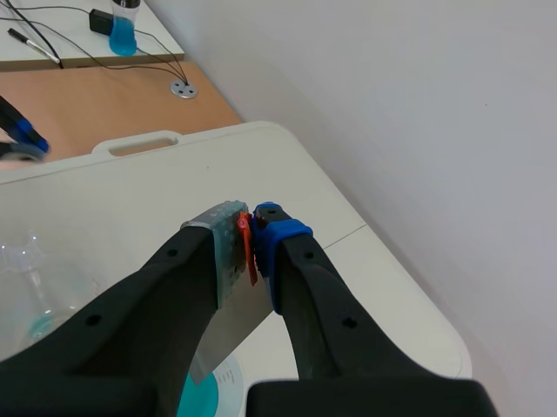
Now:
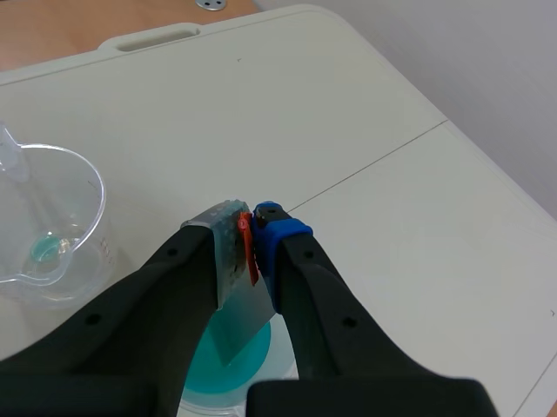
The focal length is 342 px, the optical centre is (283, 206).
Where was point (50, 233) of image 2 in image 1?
[46, 312]
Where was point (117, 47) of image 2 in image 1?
[109, 149]
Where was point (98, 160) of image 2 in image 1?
[89, 250]
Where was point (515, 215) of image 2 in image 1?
[411, 303]
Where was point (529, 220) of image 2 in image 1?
[421, 307]
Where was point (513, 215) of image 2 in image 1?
[410, 303]
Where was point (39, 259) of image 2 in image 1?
[35, 335]
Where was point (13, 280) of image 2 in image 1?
hidden
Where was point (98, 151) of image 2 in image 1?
[89, 242]
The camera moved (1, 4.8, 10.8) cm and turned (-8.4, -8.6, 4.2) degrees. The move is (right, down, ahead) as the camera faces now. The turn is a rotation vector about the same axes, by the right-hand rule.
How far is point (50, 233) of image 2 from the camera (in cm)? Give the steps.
Match in image 1: (46, 312)
Lens distortion: small
With the camera's turn undone = (46, 312) rotated by (8.4, 8.6, -4.2) degrees = (127, 266)
Disparity in x = 127 - 50 = 77 px
Pixels from centre = 127 - 283 = -156 px
Depth = (focal length × move right - pixels from centre × move ahead) / disparity = (342 × 1 - (-156) × 10.8) / 77 = (342 - (-1684.8)) / 77 = 2026.8 / 77 = 26.3 cm
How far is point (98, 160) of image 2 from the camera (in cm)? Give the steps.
Match in image 1: (89, 250)
Lens distortion: small
With the camera's turn undone = (89, 250) rotated by (8.4, 8.6, -4.2) degrees = (155, 209)
Disparity in x = 155 - 98 = 57 px
Pixels from centre = 155 - 283 = -128 px
Depth = (focal length × move right - pixels from centre × move ahead) / disparity = (342 × 1 - (-128) × 10.8) / 57 = (342 - (-1382.4)) / 57 = 1724.4 / 57 = 30.3 cm
